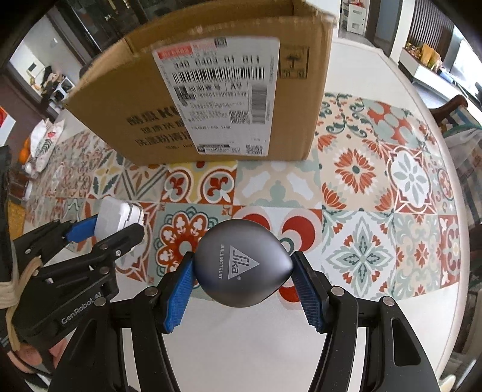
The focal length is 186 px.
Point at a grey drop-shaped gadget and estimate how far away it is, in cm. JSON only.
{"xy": [242, 265], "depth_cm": 9.4}
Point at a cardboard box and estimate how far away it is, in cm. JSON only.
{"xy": [210, 90], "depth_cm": 10.7}
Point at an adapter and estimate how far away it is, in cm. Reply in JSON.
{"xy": [119, 215], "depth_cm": 12.9}
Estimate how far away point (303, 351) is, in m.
0.135
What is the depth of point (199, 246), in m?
0.104
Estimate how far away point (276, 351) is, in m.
0.139
